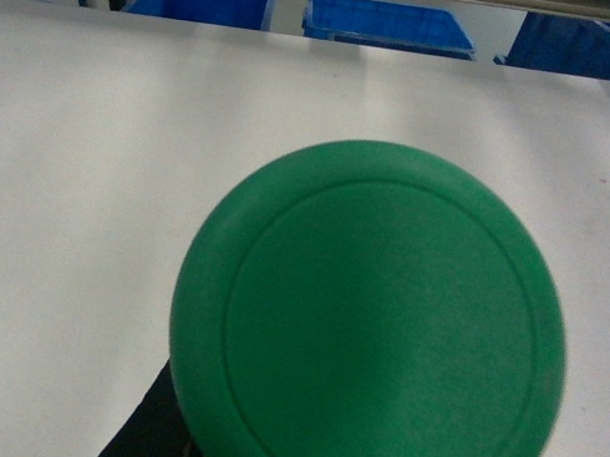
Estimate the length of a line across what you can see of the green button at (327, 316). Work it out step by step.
Physical size: about 5.3 cm
Edge pixels: (171, 316), (562, 316)
Size in the image = 562 - 171 = 391 px
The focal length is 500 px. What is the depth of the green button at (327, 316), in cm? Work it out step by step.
Depth = focal length * physical size / size in the image = 500 * 5.3 / 391 = 6.8 cm
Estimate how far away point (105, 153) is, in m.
0.409
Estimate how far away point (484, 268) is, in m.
0.066
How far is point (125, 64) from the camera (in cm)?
49.7
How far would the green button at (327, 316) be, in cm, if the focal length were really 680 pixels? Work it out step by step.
Depth = focal length * physical size / size in the image = 680 * 5.3 / 391 = 9.2 cm
